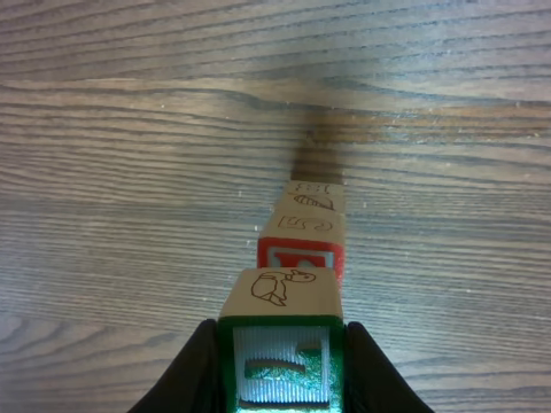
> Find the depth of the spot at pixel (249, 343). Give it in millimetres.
The depth is 87 millimetres.
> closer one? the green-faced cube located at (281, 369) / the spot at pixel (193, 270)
I'd say the green-faced cube located at (281, 369).
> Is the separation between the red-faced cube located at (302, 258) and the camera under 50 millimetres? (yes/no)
No.
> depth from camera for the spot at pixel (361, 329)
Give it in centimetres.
The spot at pixel (361, 329) sits about 8.6 centimetres away.
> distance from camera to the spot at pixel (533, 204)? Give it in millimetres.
That's 190 millimetres.
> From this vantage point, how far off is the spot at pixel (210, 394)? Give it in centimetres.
Roughly 7.3 centimetres from the viewpoint.
